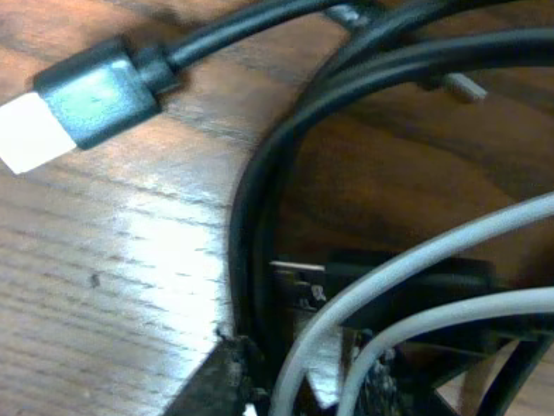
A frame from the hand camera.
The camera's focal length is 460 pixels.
### Find the gripper-frame vertical offset from the pointing axis to the black USB plug @ (90, 99). (Unit: mm)
up by 54 mm

